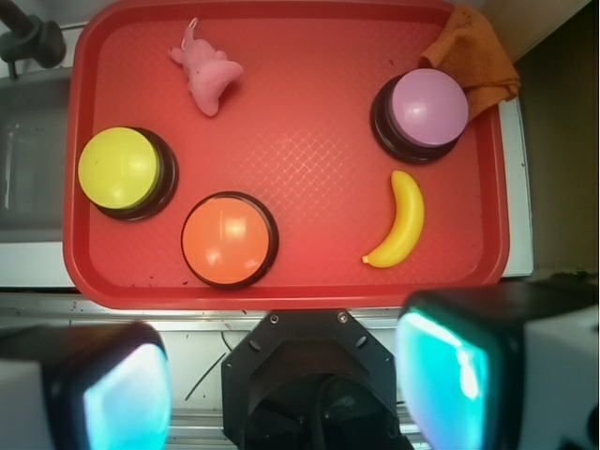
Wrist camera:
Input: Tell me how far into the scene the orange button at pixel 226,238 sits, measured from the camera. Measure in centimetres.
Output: Close to 25.6cm.
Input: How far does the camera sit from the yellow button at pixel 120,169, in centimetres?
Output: Approximately 26.0cm.
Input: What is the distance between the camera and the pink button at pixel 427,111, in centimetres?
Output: I'd estimate 26.1cm.
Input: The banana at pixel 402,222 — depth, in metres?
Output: Depth: 0.272m.
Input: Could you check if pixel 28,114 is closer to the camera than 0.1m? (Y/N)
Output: N.
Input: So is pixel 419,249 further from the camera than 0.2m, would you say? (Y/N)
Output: Y.
